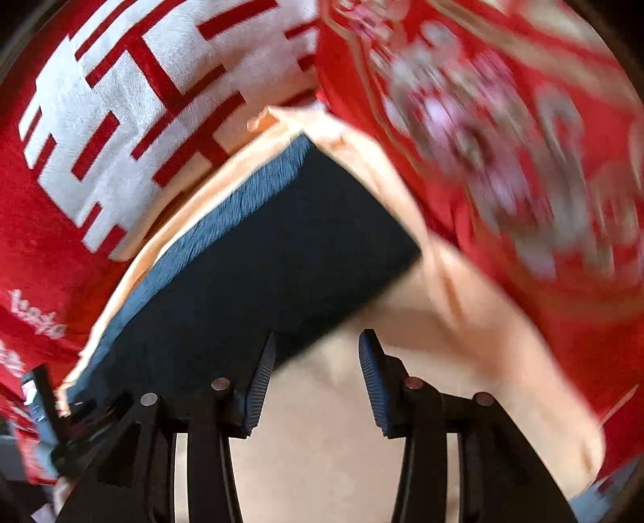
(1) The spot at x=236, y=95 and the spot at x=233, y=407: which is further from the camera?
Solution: The spot at x=236, y=95.
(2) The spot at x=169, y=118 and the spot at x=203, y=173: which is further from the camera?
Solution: The spot at x=203, y=173.
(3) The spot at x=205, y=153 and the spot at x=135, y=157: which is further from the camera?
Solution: The spot at x=205, y=153.
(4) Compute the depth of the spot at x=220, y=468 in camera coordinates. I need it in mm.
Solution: 43mm.
